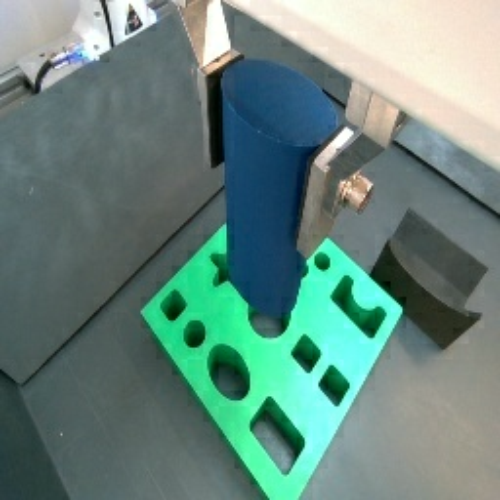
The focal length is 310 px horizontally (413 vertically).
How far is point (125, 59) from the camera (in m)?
0.399
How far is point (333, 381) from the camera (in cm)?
36.1
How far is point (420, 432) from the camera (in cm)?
36.3
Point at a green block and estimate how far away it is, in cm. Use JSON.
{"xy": [295, 383], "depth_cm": 33.5}
